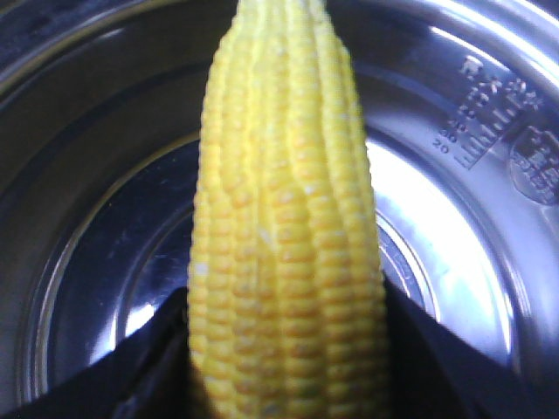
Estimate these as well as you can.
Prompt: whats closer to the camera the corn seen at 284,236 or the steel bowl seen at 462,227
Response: The corn

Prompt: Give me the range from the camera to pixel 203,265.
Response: 90 millimeters

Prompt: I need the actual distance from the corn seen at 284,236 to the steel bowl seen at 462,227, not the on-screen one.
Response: 112 millimeters

